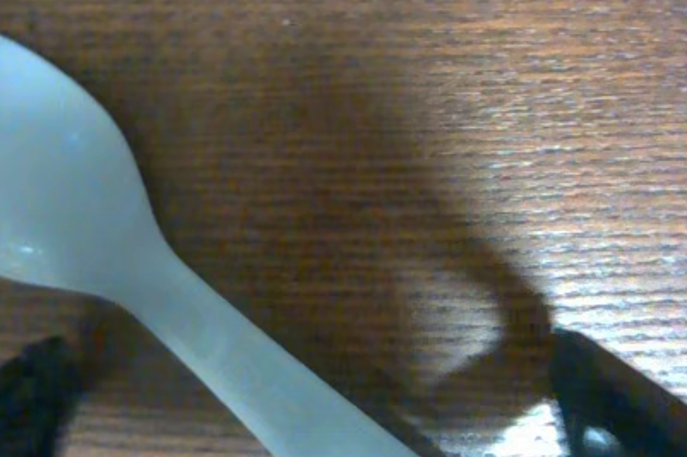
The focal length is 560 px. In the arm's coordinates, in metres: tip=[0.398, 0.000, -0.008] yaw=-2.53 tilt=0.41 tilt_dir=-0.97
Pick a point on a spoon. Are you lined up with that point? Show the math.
Spoon: pixel (14, 160)
Spot straight below the gripper: (295, 365)
Offset right in the image ≈ -0.046 m
Offset up in the image ≈ 0.035 m
Image right, in the arm's axes = (cos(yaw), sin(yaw)) = (cos(-2.53), sin(-2.53)) = (-0.819, -0.574)
Image up, in the arm's axes = (-sin(yaw), cos(yaw)) = (0.574, -0.819)
Move = offset right · image right + offset up · image up = -0.046 · (-0.819, -0.574) + 0.035 · (0.574, -0.819) = (0.058, -0.002) m
New position = tip + move = (0.398, 0.000) + (0.058, -0.002) = (0.456, -0.002) m
Distance to move = √(0.058² + (-0.002)²) = 0.058 m
Lined up (within 0.02 m)? 0.058 ≥ 0.02, so no
